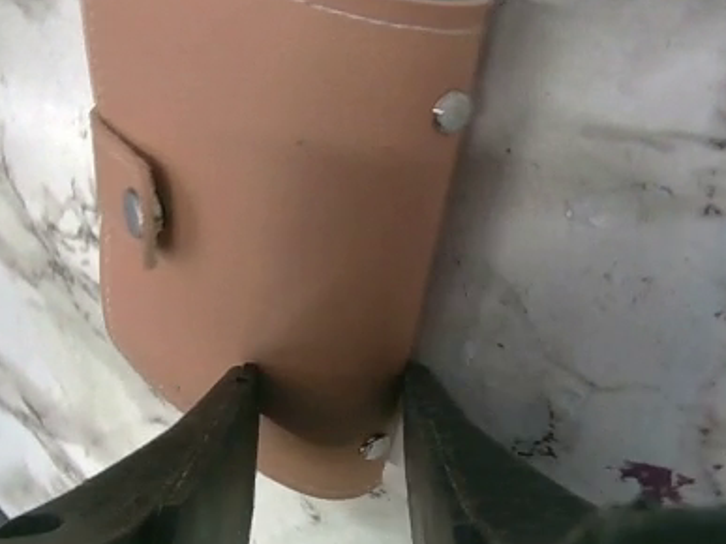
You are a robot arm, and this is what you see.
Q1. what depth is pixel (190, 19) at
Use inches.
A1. 4.7 in.

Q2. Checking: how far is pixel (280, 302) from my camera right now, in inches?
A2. 5.3 in.

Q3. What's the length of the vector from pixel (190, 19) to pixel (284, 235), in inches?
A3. 1.5 in.

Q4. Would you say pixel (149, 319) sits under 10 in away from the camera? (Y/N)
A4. Y.

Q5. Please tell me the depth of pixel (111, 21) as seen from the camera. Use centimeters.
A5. 13.4 cm.

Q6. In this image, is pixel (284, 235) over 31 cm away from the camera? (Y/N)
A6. N.

